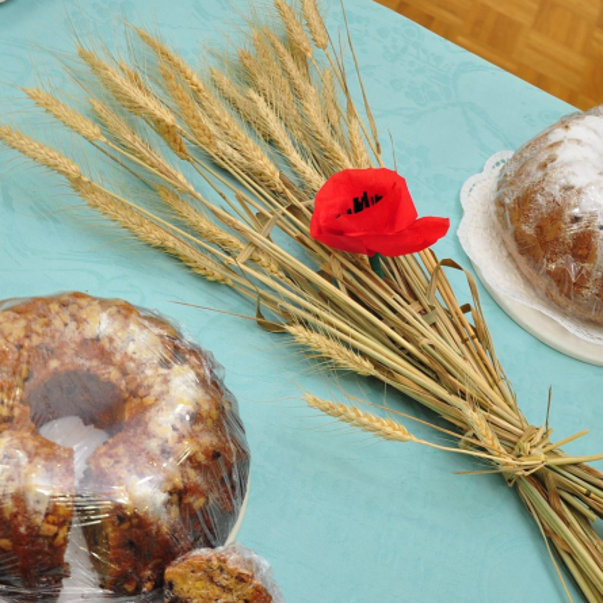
Taking its longest dimension, the artificial red poppy measures about 10.3 cm.
The plastic wrap over cake seen at (x=65, y=451) lies at roughly 66.3 cm from the camera.
